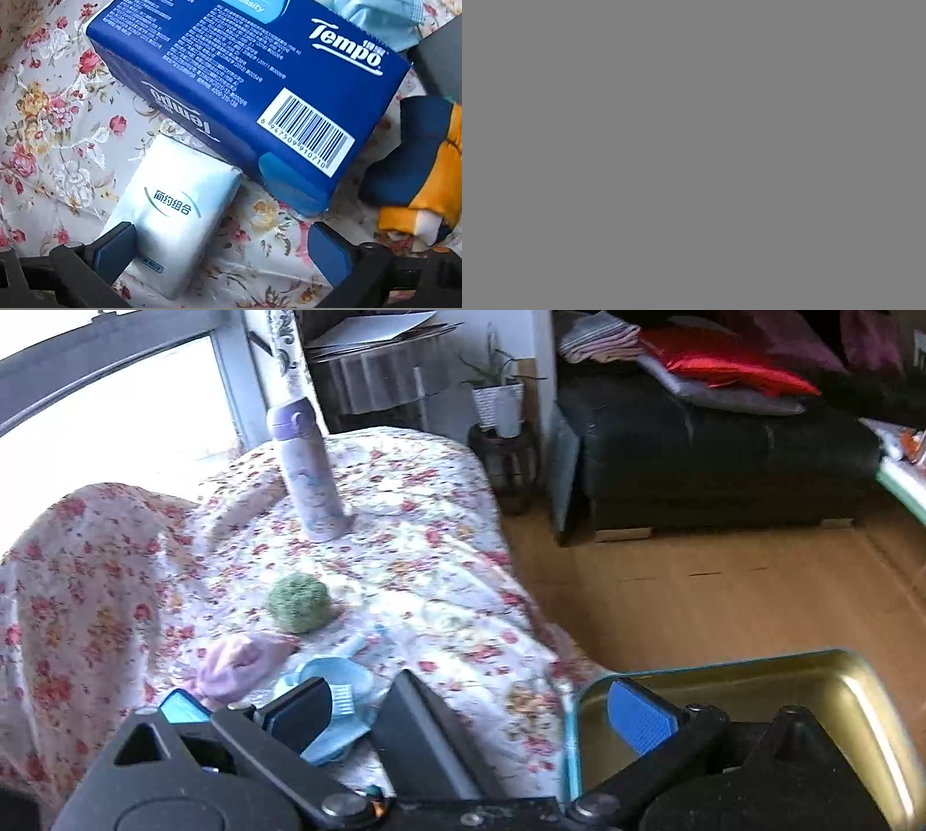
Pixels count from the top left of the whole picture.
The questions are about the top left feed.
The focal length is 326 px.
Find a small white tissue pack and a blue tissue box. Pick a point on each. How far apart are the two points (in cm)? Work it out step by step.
Small white tissue pack: at (175, 211), depth ≈ 14.5 cm
Blue tissue box: at (245, 72), depth ≈ 14.2 cm
Difference across the image ≈ 7.0 cm
Depth difference = 14.5 − 14.2 = 0.3 cm
Distance = √(difference across the image² + depth difference²) = √(7.0² + 0.3²) = 7.0 cm
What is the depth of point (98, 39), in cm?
15.8
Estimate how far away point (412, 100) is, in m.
0.174
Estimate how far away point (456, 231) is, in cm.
17.6
